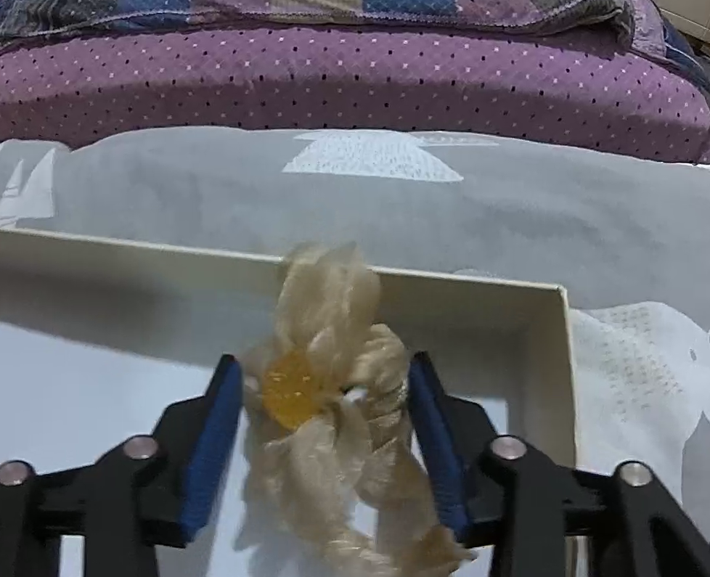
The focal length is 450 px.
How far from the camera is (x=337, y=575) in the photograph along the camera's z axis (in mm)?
110

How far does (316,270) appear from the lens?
4.62 inches

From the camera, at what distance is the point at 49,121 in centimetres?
70.3

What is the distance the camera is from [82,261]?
0.408 ft

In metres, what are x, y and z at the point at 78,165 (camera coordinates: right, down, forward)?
(-0.126, -0.054, 0.171)

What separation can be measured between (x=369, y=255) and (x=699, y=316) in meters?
0.144

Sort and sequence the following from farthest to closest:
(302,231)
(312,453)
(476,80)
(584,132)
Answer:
(584,132)
(476,80)
(302,231)
(312,453)

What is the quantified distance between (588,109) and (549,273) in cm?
68.6

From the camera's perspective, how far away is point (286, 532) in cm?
11.5

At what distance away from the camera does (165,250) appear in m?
0.116

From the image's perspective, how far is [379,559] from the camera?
0.100 meters

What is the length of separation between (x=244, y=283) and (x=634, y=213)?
168mm

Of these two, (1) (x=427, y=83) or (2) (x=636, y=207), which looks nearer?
(2) (x=636, y=207)

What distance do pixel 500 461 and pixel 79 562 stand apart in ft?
0.422

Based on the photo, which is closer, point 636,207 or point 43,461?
point 43,461

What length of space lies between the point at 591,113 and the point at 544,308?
73.2 centimetres

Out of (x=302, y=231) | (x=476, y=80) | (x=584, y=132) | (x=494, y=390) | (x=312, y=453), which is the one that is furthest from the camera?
(x=584, y=132)

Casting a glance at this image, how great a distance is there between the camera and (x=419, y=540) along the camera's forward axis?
0.339ft

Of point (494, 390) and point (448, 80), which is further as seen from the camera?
point (448, 80)

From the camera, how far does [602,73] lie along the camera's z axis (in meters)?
0.652

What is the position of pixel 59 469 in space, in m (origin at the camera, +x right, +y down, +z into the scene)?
(-0.095, 0.063, 0.116)

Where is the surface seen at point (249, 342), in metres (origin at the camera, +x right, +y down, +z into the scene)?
(-0.033, 0.017, 0.136)

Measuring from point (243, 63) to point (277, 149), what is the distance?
1.929 feet
